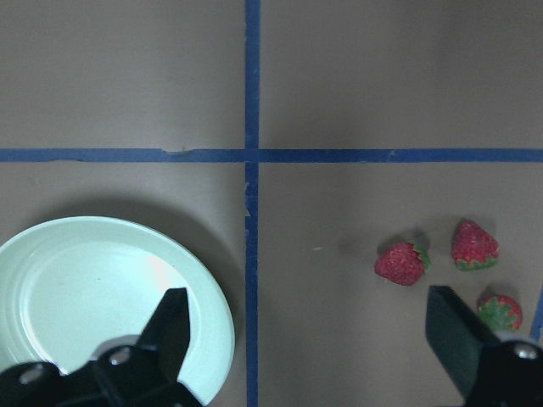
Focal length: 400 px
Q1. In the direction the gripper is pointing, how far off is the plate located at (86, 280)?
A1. approximately 13.2 cm

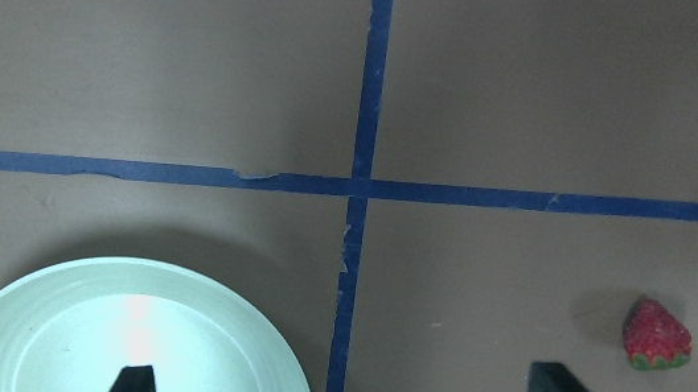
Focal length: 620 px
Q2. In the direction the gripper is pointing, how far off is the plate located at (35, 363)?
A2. approximately 15.8 cm

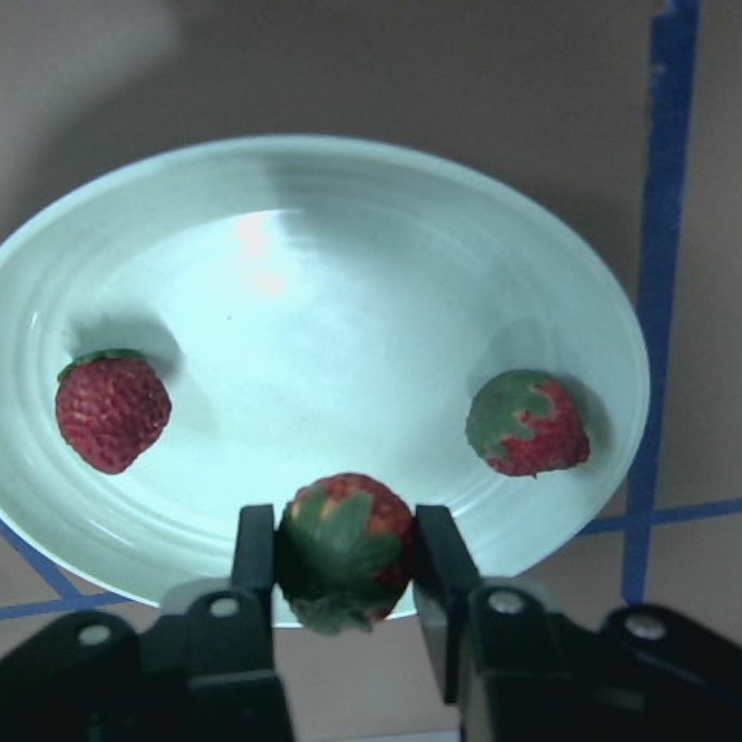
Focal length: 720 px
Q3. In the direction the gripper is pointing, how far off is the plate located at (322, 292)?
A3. approximately 4.5 cm

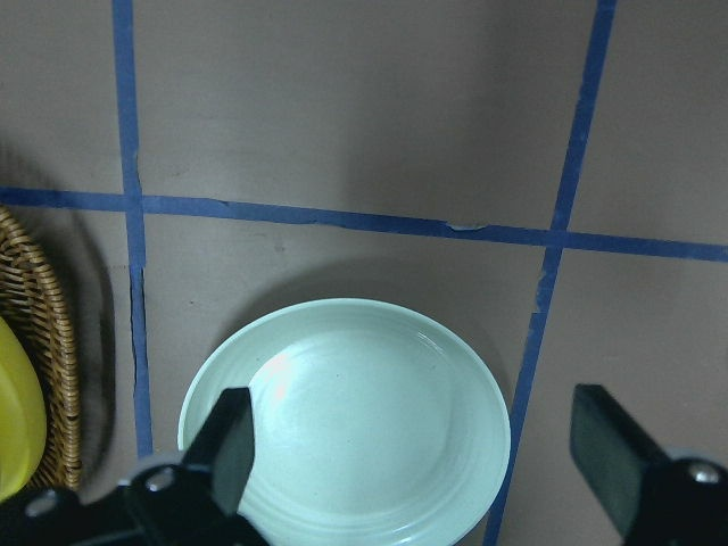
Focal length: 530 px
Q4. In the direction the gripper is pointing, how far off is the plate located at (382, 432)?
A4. approximately 15.9 cm

